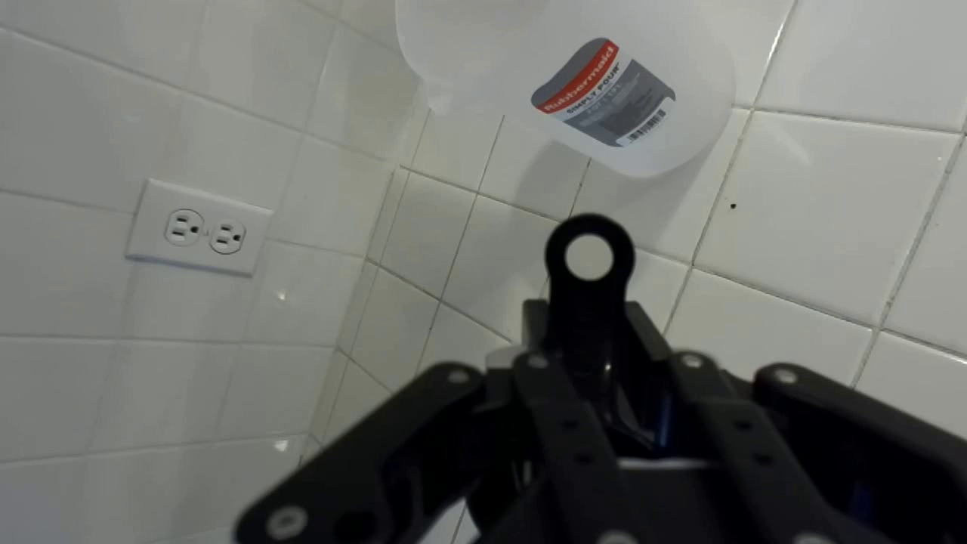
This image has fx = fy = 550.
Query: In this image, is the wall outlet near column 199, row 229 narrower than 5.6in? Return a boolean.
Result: True
